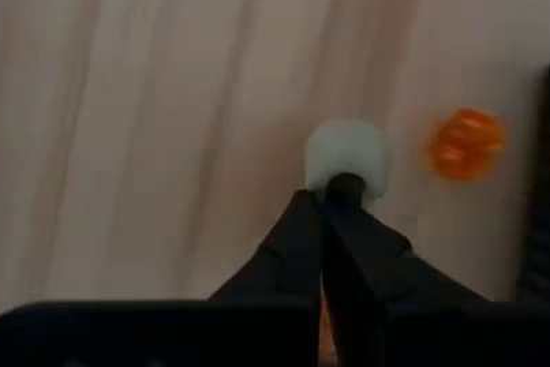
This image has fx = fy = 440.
the orange trinket at (467, 143) span across: 2.3cm
depth to the cream-white trinket at (345, 160): 10.7cm
